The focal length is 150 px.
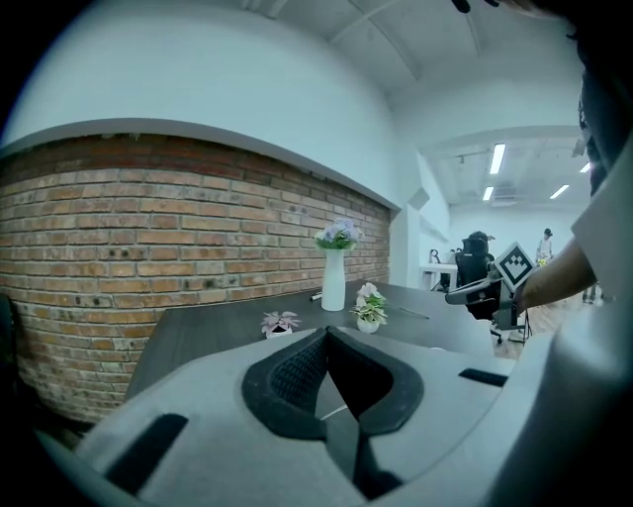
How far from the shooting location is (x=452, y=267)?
6.042ft

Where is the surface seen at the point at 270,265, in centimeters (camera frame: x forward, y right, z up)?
(68.3, -23.2, -5.9)

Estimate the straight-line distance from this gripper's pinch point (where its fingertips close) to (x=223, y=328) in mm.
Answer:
421

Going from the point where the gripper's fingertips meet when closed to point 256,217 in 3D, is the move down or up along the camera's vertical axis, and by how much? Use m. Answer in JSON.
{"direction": "up", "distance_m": 0.216}

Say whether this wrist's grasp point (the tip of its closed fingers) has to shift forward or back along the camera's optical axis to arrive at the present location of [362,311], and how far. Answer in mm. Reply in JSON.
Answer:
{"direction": "forward", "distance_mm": 260}

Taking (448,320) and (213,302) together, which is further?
(213,302)

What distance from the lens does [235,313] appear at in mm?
473

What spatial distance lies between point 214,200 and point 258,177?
0.228 m

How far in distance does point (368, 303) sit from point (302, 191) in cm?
64.8

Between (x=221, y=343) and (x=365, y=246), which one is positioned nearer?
(x=221, y=343)

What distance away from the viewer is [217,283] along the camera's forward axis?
0.532m

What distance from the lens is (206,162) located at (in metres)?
0.474

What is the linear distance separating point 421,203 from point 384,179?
66.2cm

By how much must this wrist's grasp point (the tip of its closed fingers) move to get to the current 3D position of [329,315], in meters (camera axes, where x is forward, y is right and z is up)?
(0.397, 0.028, -0.167)

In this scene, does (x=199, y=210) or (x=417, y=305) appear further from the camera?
(x=417, y=305)

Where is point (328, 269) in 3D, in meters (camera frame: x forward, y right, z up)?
(0.561, 0.034, -0.062)

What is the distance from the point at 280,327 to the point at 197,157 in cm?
70.7

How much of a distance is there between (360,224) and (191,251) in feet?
3.460

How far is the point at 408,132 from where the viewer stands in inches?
48.99

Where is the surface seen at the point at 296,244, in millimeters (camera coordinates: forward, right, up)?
(769, -122, 48)

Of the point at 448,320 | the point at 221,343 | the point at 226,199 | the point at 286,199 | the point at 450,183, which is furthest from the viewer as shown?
the point at 450,183

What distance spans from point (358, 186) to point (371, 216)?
0.353m

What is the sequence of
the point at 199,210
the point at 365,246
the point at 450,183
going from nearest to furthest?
the point at 199,210
the point at 365,246
the point at 450,183

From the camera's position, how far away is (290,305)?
0.589 meters

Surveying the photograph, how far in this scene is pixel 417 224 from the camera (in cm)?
148.4

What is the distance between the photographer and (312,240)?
0.832m

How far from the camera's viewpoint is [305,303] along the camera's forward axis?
619 millimetres
